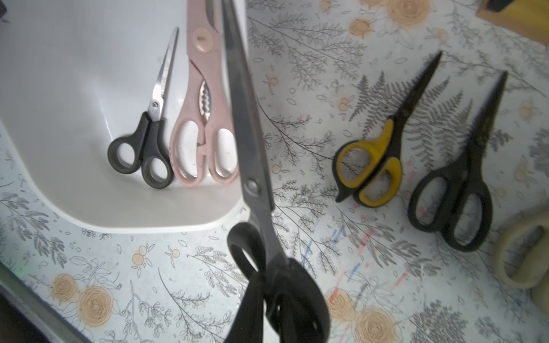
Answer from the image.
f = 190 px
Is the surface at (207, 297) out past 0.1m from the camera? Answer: Yes.
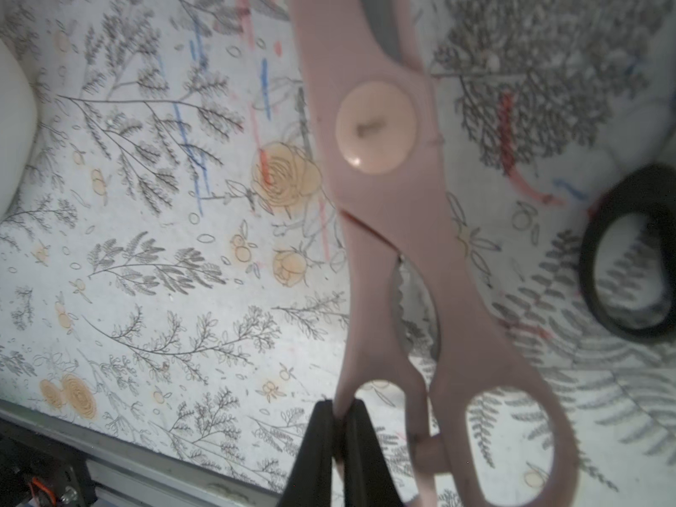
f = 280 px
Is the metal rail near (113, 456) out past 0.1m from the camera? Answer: Yes.
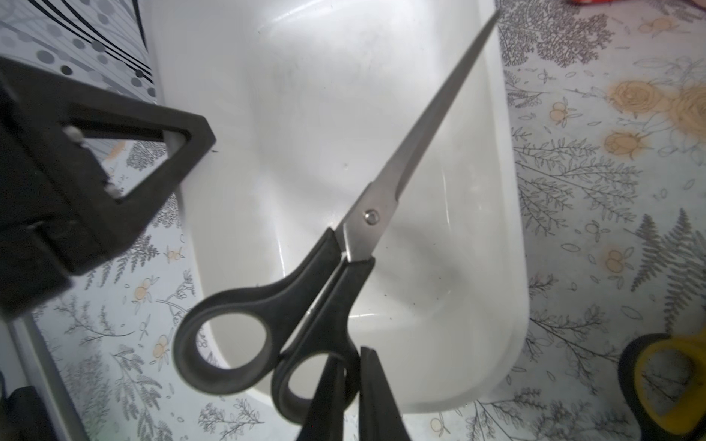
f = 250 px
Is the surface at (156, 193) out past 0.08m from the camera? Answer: Yes.
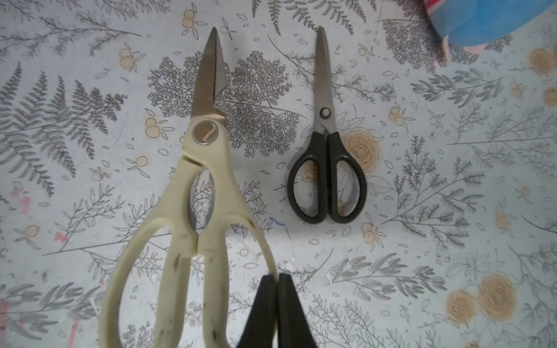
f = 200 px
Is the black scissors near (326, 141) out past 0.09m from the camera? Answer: Yes.
